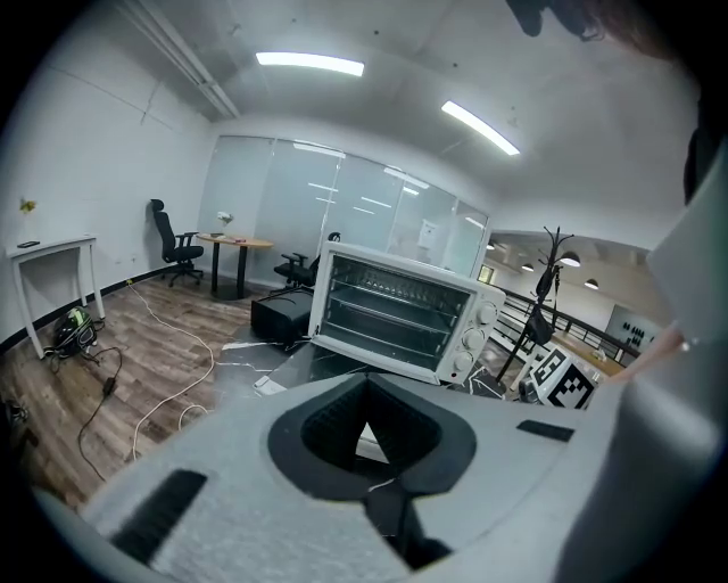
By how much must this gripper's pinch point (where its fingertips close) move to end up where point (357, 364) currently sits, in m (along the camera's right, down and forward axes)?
(-0.020, 0.124, 0.275)

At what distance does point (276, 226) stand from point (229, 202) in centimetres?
94.0

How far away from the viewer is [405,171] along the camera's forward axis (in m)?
2.503

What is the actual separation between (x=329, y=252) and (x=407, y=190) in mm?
2878

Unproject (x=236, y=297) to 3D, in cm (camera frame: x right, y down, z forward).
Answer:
(-163.0, 10.1, 191.1)

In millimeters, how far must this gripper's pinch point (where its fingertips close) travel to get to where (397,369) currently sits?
311

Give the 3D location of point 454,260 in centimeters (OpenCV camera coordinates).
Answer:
(181.2, -59.0, 314.1)

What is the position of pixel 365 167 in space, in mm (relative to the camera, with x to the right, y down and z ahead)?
(44, -1952, 2405)

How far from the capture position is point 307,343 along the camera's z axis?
0.403m

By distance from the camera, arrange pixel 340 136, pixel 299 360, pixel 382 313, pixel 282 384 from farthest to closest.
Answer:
pixel 340 136
pixel 382 313
pixel 299 360
pixel 282 384

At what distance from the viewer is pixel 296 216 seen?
2452 millimetres

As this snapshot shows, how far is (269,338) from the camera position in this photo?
406 millimetres

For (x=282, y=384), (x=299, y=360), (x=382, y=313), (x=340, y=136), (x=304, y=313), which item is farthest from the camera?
(x=340, y=136)

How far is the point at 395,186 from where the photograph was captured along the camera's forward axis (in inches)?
100.95

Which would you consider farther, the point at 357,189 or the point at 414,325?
the point at 357,189

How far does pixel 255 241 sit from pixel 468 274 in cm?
387.3

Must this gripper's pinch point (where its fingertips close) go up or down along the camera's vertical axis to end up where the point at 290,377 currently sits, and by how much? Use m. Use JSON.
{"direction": "down", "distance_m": 0.106}

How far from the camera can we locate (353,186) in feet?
8.077

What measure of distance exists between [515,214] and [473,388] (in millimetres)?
3858

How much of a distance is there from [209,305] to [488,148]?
5112mm

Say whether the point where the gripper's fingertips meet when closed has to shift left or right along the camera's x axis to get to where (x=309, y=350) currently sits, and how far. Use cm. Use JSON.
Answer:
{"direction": "left", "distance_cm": 13.3}

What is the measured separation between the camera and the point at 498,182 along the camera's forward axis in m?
2.762

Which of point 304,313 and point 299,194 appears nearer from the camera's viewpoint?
point 304,313

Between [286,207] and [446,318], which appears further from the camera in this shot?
[286,207]

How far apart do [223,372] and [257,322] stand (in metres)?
0.173

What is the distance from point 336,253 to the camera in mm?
372

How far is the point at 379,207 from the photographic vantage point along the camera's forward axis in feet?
8.633
